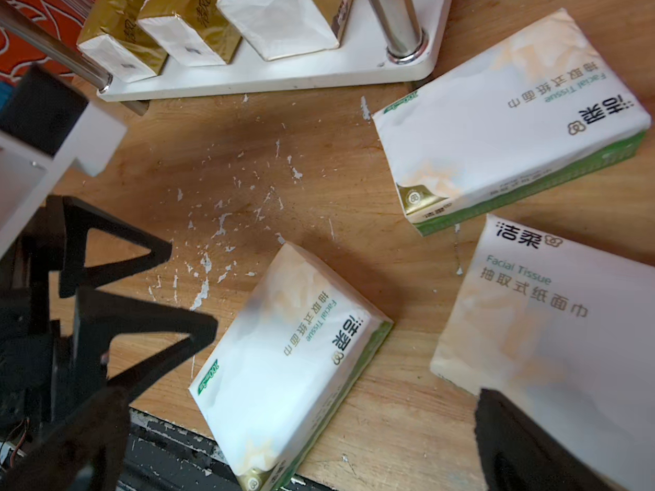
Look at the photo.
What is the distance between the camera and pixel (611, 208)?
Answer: 22.9 centimeters
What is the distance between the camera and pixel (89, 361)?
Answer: 16.8 centimeters
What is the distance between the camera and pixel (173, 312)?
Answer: 19.4 centimeters
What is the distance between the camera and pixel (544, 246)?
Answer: 19.3 centimeters
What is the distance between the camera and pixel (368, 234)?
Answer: 30.0 centimeters
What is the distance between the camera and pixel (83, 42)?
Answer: 38.5 centimeters
